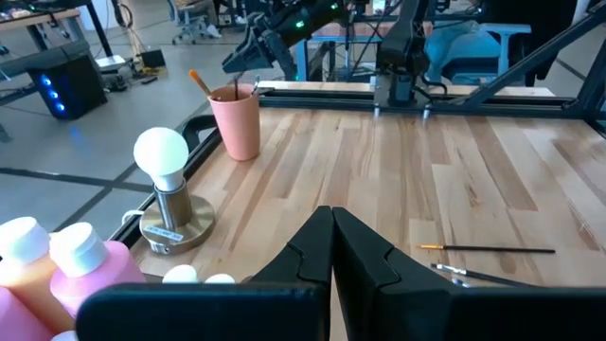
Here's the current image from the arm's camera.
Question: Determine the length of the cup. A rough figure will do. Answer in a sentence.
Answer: The actual length of the cup is close to 0.14m.

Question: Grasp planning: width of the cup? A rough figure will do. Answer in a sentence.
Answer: Width-wise, the cup comes in at 0.07m.

